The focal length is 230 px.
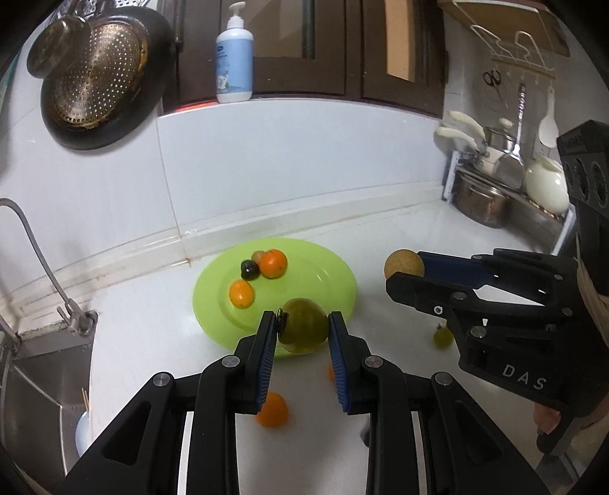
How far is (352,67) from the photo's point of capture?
371 millimetres

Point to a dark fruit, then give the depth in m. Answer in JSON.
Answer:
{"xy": [249, 269], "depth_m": 0.319}

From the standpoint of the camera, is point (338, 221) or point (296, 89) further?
point (338, 221)

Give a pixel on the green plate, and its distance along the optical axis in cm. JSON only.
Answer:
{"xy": [335, 278], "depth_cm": 32.3}

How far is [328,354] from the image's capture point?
242 mm

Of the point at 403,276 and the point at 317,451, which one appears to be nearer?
the point at 403,276

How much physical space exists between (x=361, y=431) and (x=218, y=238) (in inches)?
13.88

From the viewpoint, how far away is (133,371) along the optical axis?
20.3cm

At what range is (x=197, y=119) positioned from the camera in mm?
272

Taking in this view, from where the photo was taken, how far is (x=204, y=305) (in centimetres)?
27.6

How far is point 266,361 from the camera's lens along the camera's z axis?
9.0 centimetres

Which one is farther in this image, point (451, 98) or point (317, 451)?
point (451, 98)

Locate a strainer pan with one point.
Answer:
(95, 80)

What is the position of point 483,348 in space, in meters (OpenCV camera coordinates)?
(0.069, 0.034, 0.064)

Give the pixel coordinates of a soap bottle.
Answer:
[234,57]

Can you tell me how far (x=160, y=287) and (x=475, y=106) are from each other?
0.97 m

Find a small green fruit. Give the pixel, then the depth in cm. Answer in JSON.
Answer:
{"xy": [442, 337], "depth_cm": 22.9}

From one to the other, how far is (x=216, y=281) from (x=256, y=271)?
0.06 m

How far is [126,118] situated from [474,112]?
891 mm

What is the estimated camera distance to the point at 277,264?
1.047 feet

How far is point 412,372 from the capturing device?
21.6 cm

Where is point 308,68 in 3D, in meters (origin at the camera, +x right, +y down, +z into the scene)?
(0.012, -0.369, 0.345)
